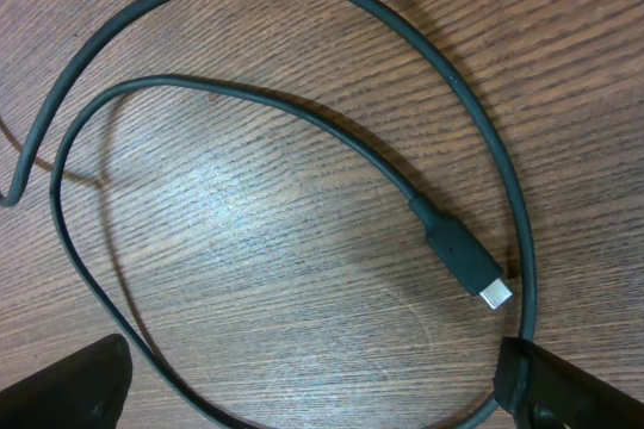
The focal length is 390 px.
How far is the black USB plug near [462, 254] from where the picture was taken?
Roughly 11.9cm from the viewpoint.

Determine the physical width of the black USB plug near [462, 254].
It's about 1.2cm across.

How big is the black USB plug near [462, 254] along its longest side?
That's around 4.0cm.

